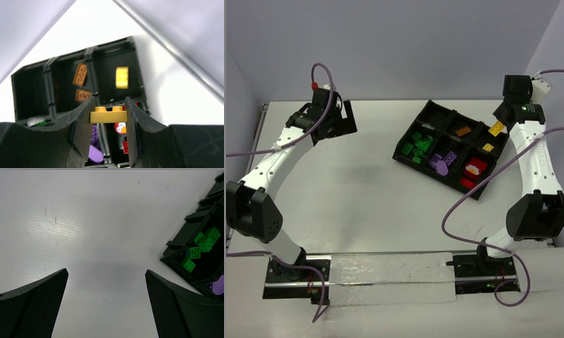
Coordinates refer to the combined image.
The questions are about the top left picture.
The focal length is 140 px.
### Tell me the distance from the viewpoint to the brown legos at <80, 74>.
0.418 metres

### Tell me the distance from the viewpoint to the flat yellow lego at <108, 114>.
0.118 metres

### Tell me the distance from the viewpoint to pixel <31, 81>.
0.438 metres

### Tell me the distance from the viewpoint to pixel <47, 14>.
0.410 metres

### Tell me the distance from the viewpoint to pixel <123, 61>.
0.406 metres

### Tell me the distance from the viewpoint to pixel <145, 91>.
0.313 metres

